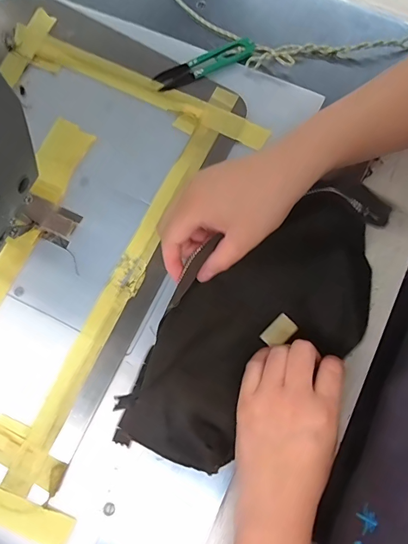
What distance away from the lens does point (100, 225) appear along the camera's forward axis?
14.16 inches

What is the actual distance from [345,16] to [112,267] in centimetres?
36.7

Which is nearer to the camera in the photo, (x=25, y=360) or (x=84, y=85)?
(x=25, y=360)

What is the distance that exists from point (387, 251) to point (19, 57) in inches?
16.34

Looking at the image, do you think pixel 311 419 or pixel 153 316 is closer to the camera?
pixel 311 419

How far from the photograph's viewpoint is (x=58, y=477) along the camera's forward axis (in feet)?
0.996

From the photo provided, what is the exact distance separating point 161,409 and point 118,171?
220 mm

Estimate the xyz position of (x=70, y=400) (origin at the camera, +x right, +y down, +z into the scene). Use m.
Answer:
(-0.111, 0.107, 0.323)

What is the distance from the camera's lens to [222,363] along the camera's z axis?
315 mm

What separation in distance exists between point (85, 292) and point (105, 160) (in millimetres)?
129

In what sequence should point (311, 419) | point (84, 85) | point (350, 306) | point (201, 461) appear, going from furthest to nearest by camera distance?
point (84, 85)
point (350, 306)
point (201, 461)
point (311, 419)

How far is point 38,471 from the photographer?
1.013ft

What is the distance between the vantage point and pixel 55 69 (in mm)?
399

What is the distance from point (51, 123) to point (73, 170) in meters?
0.060

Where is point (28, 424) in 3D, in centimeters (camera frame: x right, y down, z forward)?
(-14.4, 12.5, 31.9)

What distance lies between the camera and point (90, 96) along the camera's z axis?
1.276 ft

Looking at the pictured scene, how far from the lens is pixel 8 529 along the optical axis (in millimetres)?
299

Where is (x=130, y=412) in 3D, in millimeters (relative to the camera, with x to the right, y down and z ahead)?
(-55, 105, 289)

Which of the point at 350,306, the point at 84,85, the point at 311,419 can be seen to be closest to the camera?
the point at 311,419

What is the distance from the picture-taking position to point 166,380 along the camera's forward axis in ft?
0.978

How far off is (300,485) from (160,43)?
422mm

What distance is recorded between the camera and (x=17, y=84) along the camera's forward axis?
0.394m

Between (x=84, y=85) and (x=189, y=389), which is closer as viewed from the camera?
(x=189, y=389)
